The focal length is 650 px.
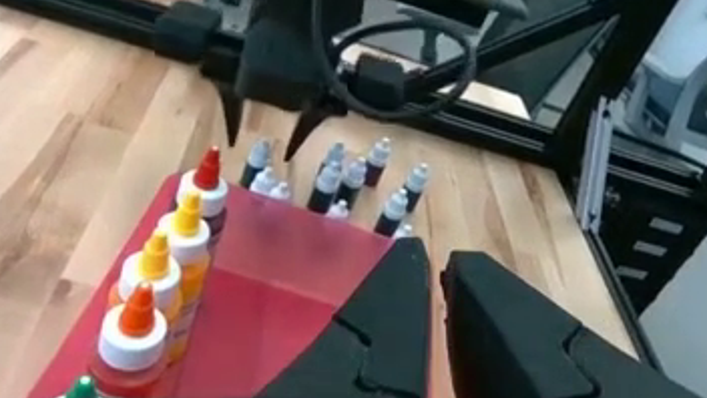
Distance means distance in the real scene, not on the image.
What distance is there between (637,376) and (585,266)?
602 millimetres

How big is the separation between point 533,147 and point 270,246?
16.34 inches

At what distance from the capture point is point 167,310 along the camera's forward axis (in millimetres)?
322

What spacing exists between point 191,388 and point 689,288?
2416mm

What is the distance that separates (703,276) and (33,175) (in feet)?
8.46

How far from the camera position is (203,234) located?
35.0 centimetres

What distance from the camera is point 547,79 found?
49.56 inches

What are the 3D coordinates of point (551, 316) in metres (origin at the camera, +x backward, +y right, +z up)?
(-0.077, 0.023, -0.014)

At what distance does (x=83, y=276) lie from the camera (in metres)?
0.42

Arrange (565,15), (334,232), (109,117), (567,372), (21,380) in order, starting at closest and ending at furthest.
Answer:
1. (567,372)
2. (21,380)
3. (334,232)
4. (109,117)
5. (565,15)

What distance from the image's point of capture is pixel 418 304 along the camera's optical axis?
0.08 meters

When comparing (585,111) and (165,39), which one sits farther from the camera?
(585,111)

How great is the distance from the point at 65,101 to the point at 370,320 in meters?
0.55

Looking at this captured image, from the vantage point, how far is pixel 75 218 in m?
0.46

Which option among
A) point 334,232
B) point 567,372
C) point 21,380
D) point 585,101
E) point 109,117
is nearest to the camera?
point 567,372

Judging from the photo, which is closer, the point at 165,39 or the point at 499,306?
the point at 499,306

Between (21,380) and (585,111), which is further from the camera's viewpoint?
(585,111)

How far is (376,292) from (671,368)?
2.20 meters

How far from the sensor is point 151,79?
627mm

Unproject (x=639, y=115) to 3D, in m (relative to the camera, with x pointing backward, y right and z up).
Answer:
(-2.563, 1.163, 0.339)

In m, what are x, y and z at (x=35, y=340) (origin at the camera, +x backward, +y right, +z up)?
(-0.380, -0.179, -0.079)

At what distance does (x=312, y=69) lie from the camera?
417mm

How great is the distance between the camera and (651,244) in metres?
0.82
